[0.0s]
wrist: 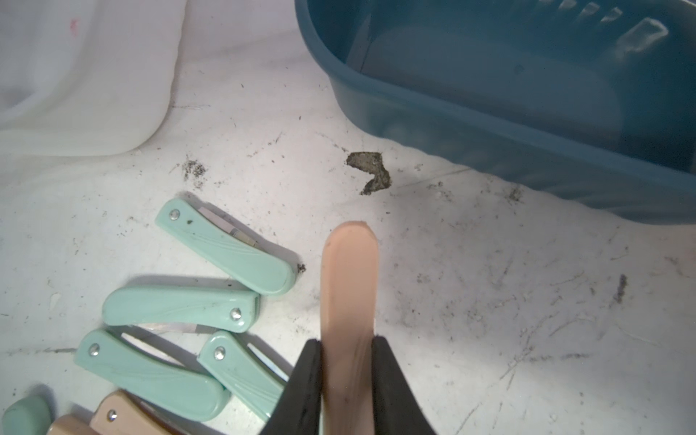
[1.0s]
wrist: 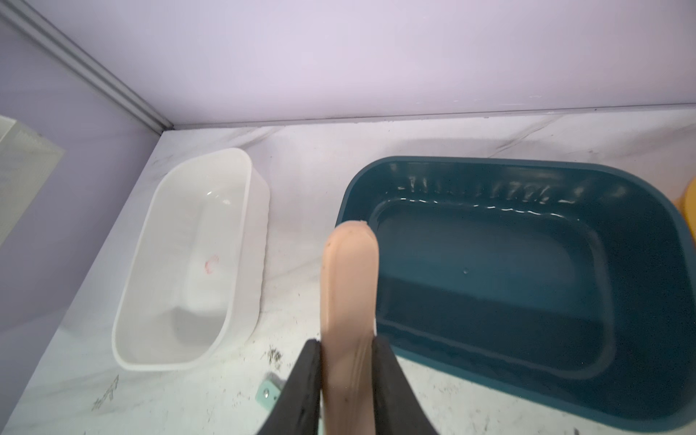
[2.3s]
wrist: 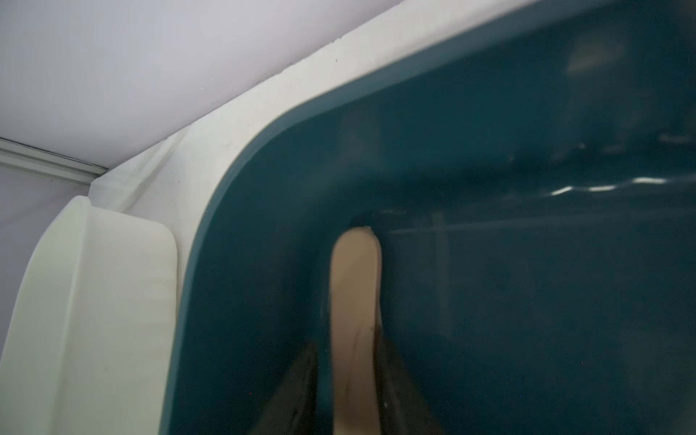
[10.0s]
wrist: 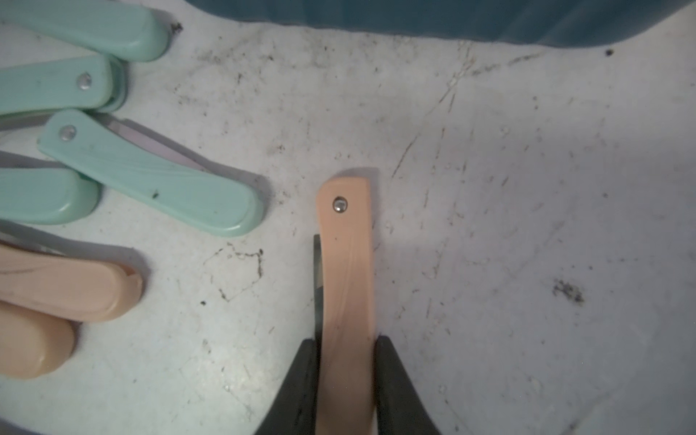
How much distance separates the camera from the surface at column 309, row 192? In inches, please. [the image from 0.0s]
6.3 inches.

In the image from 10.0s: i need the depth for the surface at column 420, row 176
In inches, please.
4.1 inches.

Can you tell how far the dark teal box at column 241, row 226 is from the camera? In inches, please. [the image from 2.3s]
3.4 inches.

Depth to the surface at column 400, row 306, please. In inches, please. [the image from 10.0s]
3.9 inches.

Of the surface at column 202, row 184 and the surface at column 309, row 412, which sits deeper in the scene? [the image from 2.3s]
The surface at column 202, row 184.

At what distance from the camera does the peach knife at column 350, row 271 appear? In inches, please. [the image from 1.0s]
3.8 inches.

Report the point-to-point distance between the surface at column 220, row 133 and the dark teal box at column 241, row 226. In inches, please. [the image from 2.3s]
6.6 inches.

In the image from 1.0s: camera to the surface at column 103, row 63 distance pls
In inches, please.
16.6 inches.

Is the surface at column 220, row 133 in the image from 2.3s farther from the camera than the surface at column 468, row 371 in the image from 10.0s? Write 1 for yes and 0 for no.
1

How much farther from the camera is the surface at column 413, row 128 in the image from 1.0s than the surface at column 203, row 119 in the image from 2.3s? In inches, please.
3.6 inches.

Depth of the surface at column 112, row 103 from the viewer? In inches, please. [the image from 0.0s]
5.3 inches.

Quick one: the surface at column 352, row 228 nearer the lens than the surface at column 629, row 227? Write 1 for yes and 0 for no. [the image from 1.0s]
1

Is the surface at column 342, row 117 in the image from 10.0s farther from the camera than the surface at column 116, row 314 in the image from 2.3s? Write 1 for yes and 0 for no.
0

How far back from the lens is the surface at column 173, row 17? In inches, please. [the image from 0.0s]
6.7 inches.

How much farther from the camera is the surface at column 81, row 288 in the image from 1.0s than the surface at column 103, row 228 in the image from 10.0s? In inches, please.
12.3 inches.

